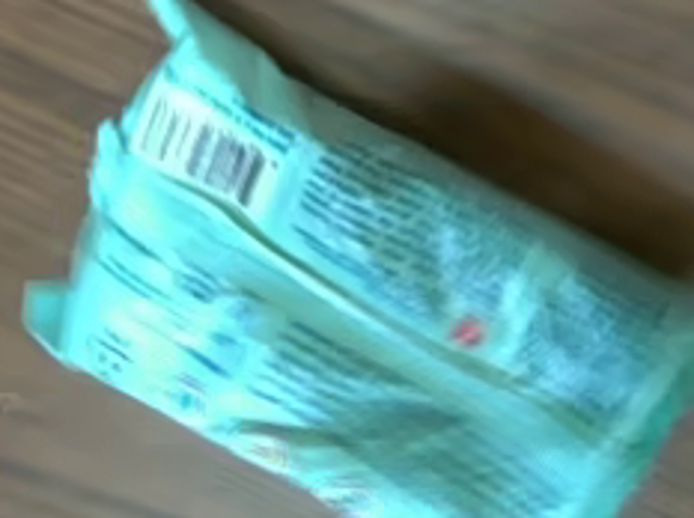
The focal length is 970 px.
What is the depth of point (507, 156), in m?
0.185
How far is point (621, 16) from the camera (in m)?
0.170
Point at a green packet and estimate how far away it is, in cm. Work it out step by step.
Position in the image: (367, 320)
Edges: (95, 162), (638, 479)
Apparent span = √((638 - 95)² + (479 - 162)²) = 629 px
Actual span ≈ 12.0 cm
Depth = focal length · actual span / apparent span = 970 · 12.0 / 629 = 18.5 cm
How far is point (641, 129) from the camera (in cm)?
17.6
